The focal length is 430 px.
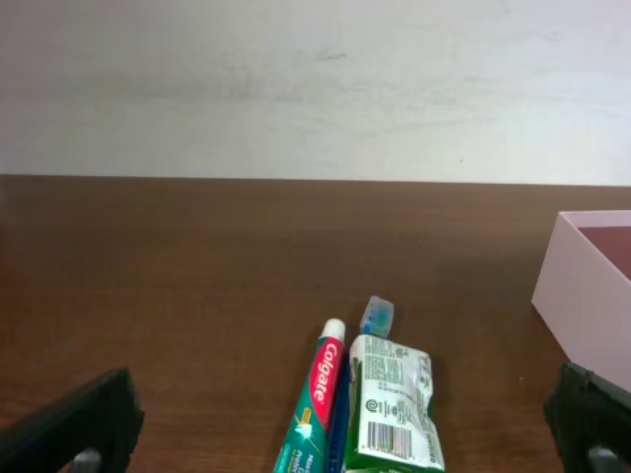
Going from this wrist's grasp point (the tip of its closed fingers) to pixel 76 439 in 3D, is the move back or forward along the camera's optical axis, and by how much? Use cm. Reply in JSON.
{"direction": "back", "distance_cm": 1.8}

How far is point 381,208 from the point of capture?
54.6 centimetres

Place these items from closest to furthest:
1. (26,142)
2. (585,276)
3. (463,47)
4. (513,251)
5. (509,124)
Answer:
(585,276)
(513,251)
(463,47)
(509,124)
(26,142)

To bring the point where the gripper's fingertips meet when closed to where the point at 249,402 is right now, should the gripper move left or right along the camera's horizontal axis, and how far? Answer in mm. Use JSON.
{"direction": "left", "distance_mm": 51}

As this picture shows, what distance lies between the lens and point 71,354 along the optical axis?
0.34 metres

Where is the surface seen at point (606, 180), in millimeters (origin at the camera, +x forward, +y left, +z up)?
(589, -426, 82)

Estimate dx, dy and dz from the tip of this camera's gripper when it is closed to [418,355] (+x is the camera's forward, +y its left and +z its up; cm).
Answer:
(18.7, -6.3, -4.6)

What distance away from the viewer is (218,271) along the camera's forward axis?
433 millimetres

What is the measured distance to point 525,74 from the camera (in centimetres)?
52.5

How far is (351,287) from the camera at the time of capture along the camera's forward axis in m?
0.40

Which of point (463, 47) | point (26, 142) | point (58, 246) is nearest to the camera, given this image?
point (58, 246)

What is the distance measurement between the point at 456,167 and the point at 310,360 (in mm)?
394

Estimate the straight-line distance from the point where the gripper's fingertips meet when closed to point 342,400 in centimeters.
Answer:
19.3

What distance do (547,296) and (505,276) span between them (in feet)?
0.22

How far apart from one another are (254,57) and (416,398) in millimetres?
461

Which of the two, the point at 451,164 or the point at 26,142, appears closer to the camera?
the point at 451,164

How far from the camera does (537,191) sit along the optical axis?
581 mm

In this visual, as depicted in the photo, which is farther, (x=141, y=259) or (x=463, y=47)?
(x=463, y=47)

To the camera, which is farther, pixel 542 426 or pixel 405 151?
pixel 405 151

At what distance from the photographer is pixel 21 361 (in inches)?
13.20

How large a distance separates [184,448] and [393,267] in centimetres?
24.8

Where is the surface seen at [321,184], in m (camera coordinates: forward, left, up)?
(0.613, -0.010, 0.074)

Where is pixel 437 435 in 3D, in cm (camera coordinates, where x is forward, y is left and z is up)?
(24.3, -7.1, -11.7)

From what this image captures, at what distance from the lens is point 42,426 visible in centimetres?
7.1

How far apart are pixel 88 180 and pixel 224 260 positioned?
0.32 m

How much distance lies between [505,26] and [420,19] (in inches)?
4.13

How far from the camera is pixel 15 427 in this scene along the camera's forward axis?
7.0 centimetres
